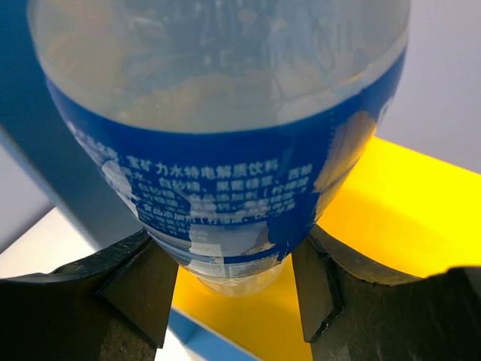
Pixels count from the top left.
Question: Is the Pocari bottle positioned less than 0.3 m from the arm's fingertips?
Answer: yes

Question: Is the separation between the blue label and the tool tip below 0.04 m?
Answer: no

